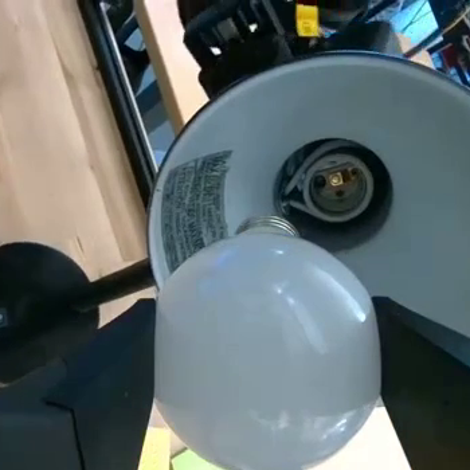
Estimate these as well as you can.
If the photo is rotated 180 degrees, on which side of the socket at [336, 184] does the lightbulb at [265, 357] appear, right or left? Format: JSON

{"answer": "right"}

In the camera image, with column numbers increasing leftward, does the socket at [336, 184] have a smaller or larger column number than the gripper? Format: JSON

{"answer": "smaller"}

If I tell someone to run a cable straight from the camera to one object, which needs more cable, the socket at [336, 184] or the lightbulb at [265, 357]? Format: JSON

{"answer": "the socket"}

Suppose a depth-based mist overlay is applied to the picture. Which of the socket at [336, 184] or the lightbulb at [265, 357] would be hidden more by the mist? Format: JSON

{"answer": "the socket"}

